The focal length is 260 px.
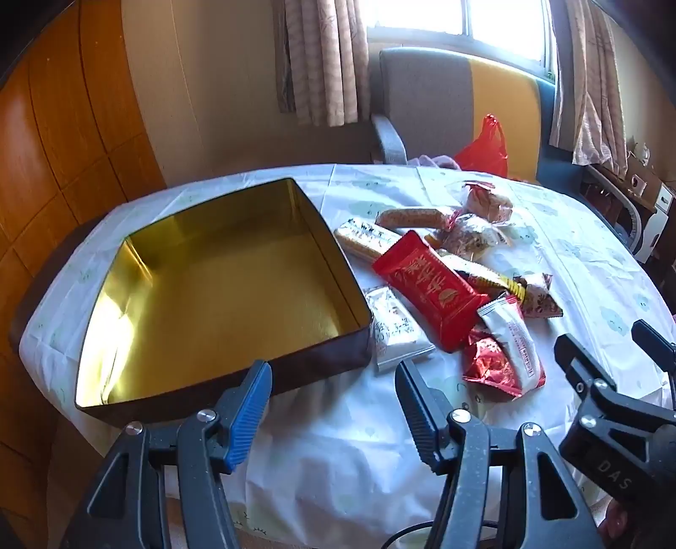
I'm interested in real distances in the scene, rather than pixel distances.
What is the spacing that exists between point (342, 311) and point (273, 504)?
0.175m

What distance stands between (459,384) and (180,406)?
216mm

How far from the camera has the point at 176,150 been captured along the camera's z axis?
1.285 metres

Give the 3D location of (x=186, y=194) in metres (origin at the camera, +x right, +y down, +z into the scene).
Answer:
(-0.335, -0.231, 0.489)

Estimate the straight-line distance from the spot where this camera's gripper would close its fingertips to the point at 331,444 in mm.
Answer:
75

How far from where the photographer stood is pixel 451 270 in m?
0.219

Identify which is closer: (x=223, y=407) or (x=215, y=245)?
(x=223, y=407)

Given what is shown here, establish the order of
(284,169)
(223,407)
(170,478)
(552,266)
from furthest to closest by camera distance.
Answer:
(284,169), (552,266), (170,478), (223,407)

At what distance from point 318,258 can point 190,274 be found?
0.543 ft

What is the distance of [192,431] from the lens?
0.064m

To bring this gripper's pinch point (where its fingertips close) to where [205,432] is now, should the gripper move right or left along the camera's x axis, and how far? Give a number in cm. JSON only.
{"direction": "left", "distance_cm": 4.0}

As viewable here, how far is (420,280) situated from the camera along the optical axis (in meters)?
0.227

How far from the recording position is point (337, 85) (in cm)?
77.9

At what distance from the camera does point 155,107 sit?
1.022m

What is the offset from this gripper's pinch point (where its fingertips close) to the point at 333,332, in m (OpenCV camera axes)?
(0.000, -0.002, 0.092)

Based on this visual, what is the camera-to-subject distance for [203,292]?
0.271 metres

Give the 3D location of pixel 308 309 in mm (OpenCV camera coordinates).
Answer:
(-23, 13, 243)

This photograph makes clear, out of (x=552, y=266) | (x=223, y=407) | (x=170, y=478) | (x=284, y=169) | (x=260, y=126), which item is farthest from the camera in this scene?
(x=260, y=126)

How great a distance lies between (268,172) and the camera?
489mm

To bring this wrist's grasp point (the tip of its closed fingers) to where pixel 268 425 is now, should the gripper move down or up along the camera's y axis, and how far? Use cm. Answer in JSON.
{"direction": "down", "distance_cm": 6.2}

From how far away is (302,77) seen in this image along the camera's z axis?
2.611ft

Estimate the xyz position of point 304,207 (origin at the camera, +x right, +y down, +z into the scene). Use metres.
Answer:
(-0.035, -0.109, 0.308)

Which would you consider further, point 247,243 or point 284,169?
point 284,169

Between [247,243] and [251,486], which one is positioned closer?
[251,486]

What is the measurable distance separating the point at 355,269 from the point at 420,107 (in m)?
0.971

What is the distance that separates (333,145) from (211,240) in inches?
46.06

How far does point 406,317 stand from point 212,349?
7.04 inches
